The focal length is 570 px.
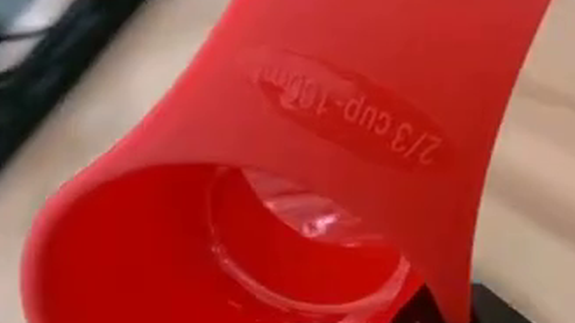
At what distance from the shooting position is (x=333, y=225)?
0.13 m

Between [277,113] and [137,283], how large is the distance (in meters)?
0.06

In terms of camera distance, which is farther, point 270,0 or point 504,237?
point 504,237

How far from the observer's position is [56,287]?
4.34 inches

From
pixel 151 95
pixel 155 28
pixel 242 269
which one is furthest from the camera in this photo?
pixel 155 28

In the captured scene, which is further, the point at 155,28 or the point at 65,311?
the point at 155,28

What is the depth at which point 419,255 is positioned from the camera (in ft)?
0.29

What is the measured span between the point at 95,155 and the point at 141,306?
0.42m

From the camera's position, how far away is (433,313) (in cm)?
8.6

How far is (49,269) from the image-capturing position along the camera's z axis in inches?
4.26

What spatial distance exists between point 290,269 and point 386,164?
0.171 ft

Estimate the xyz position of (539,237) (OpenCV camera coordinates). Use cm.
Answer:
(13.4, 4.0, 28.3)

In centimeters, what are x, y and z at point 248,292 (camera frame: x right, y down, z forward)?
(-0.9, 3.0, 13.2)

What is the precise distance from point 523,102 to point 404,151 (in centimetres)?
27.3

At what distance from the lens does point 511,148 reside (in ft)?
1.04

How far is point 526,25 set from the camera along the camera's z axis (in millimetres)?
88

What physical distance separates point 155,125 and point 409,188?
0.04 meters

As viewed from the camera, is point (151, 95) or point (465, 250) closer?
point (465, 250)

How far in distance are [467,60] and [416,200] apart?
0.077 ft

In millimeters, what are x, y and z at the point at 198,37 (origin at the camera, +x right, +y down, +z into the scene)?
(-73, -106, 531)

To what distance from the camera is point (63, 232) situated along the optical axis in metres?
0.11

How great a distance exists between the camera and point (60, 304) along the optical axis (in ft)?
0.36

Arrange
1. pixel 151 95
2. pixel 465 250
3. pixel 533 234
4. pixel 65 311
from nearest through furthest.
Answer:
pixel 465 250 < pixel 65 311 < pixel 533 234 < pixel 151 95
